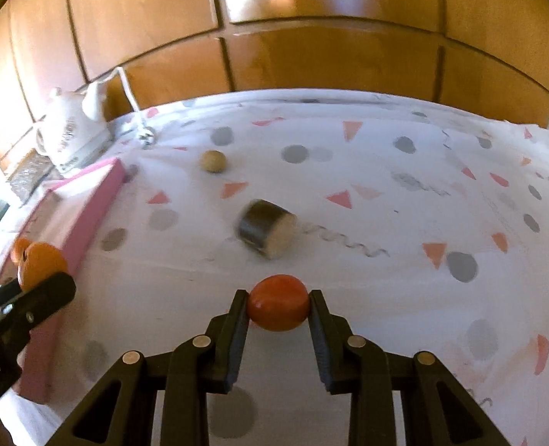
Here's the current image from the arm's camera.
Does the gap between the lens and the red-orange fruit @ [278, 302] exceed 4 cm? Yes
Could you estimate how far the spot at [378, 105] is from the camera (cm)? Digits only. 33.8
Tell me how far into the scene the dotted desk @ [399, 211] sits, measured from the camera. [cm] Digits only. 18.6
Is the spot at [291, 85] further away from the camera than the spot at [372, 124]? Yes
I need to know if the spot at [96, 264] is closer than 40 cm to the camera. Yes
